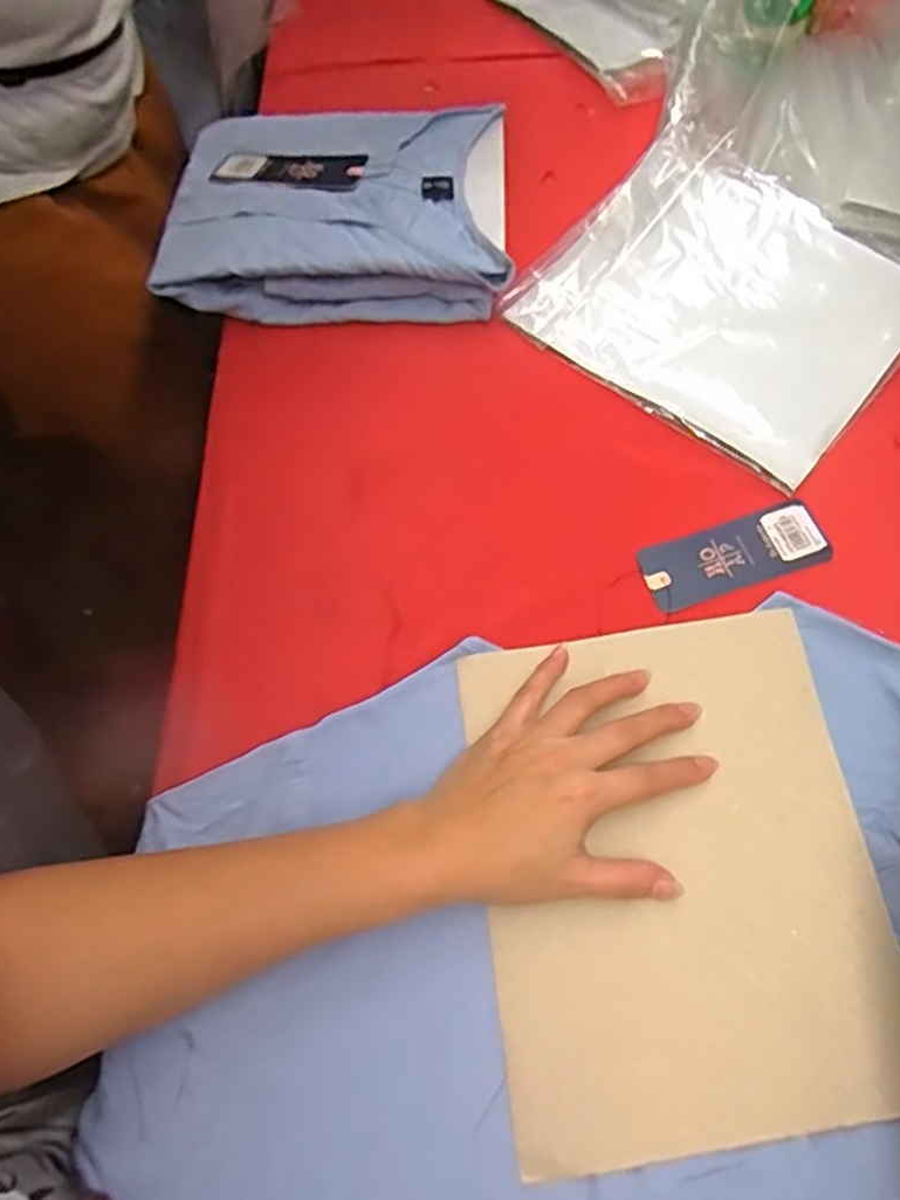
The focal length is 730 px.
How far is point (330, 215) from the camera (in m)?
0.556
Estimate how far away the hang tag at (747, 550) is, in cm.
47.0
